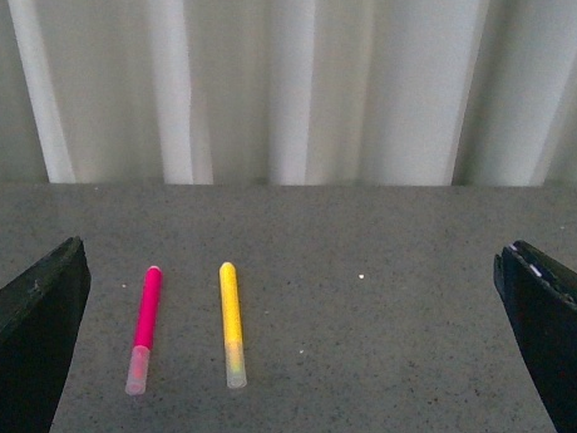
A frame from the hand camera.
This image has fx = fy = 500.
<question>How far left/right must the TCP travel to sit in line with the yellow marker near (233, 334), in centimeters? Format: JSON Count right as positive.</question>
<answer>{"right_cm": -1.7}</answer>
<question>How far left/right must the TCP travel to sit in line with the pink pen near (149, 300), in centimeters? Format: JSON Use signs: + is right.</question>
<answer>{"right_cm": -9.7}</answer>
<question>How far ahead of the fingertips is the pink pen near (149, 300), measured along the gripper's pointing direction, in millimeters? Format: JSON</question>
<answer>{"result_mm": 256}</answer>
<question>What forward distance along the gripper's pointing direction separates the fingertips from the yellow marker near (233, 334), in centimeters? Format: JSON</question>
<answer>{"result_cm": 21.8}</answer>
